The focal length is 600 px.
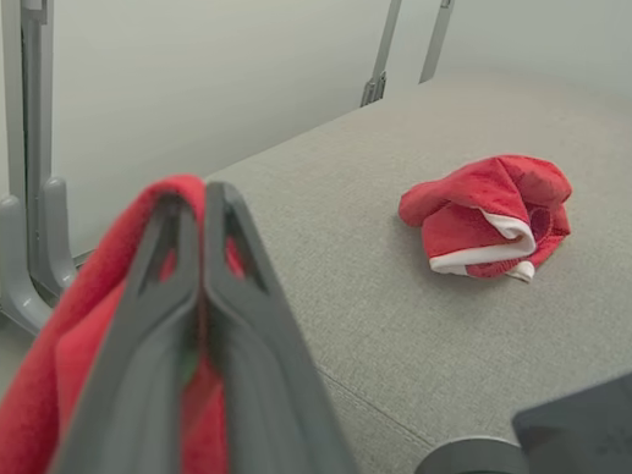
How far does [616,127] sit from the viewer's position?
107.8cm

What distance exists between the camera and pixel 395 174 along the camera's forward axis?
72.4 centimetres

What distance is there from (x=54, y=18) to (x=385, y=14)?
1.022 metres

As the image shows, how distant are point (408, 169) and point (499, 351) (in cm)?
29.1

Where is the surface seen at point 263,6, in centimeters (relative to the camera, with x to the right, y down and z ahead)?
(-9.3, -42.8, 106.9)

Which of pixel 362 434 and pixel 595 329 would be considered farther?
pixel 595 329

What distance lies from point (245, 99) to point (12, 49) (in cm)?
55.1

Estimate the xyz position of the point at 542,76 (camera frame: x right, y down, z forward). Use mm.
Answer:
(509, -368, 1411)

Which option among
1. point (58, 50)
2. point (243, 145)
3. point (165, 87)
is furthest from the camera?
point (243, 145)

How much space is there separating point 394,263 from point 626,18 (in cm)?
103.9

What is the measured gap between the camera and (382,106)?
3.392 ft

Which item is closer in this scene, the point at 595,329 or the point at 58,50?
the point at 595,329

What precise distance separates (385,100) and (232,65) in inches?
11.20

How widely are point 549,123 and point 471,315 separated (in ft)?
1.909

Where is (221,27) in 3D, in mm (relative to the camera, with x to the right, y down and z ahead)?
(-159, -364, 994)

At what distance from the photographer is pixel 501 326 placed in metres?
0.529

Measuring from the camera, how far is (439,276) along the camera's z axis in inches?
22.29

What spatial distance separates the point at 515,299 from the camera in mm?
559

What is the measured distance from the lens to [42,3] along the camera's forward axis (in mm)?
668

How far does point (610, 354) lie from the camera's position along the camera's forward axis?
1.736 ft

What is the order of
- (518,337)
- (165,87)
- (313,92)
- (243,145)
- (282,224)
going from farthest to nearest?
(313,92) → (243,145) → (165,87) → (282,224) → (518,337)

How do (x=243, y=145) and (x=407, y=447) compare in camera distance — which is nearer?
(x=407, y=447)

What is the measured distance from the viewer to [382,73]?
1.689 metres
